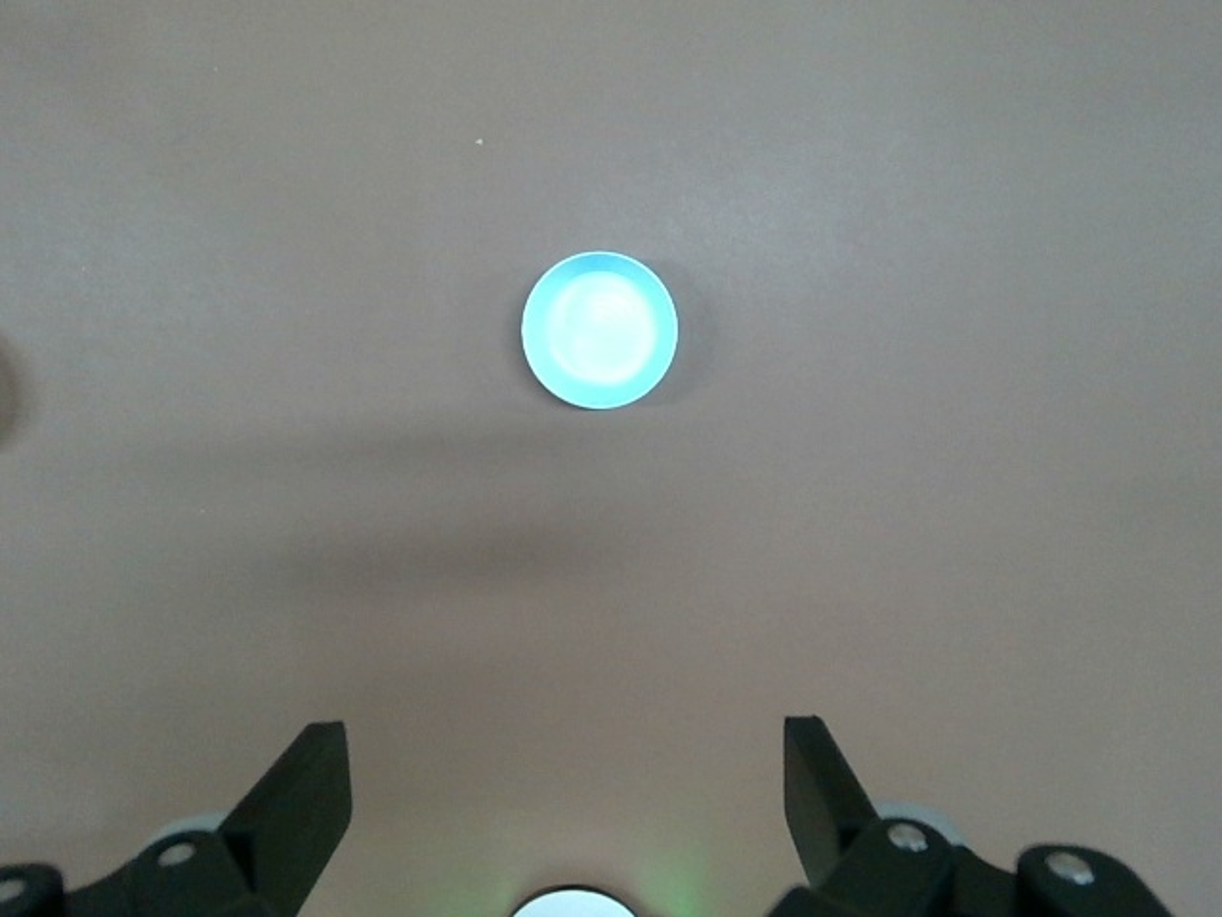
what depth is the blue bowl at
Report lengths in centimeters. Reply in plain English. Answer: From where the picture was taken, the blue bowl is about 60.4 centimeters away.
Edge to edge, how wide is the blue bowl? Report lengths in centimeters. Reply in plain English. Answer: The blue bowl measures 12.6 centimeters across.
